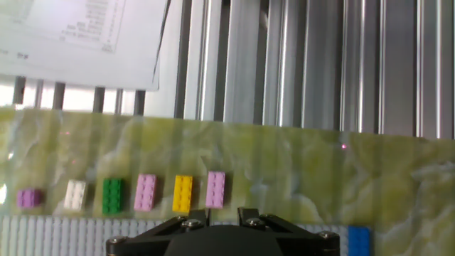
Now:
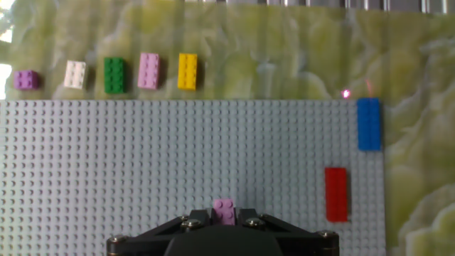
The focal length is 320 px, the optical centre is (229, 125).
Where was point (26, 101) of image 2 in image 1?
[28, 216]
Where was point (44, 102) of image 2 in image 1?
[45, 218]
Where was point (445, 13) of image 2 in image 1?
[438, 138]
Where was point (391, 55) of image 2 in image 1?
[383, 180]
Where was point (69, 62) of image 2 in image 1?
[70, 181]
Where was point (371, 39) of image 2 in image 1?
[364, 163]
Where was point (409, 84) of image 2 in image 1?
[400, 210]
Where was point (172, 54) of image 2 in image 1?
[168, 172]
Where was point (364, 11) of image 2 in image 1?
[357, 135]
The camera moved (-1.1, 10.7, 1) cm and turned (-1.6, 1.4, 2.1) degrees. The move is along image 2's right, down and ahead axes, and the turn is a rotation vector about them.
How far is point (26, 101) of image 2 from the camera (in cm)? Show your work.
Match in image 1: (28, 216)
Lens distortion: small
Corrected for the turn = (28, 216) rotated by (1.6, -1.4, -2.1) degrees = (22, 215)
Parallax in y = 215 - 101 = 114 px
Pixels from centre = 215 - 125 = 90 px
Depth = (focal length · move down - pixels from centre · move ahead) / parallax = (320 · 10.7 - 90 · 1) / 114 = (3424 - 90) / 114 = 3334 / 114 = 29.2 cm
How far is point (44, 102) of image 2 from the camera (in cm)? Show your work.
Match in image 1: (45, 218)
Lens distortion: small
Corrected for the turn = (45, 218) rotated by (1.6, -1.4, -2.1) degrees = (39, 216)
Parallax in y = 216 - 102 = 114 px
Pixels from centre = 216 - 125 = 91 px
Depth = (focal length · move down - pixels from centre · move ahead) / parallax = (320 · 10.7 - 91 · 1) / 114 = (3424 - 91) / 114 = 3333 / 114 = 29.2 cm
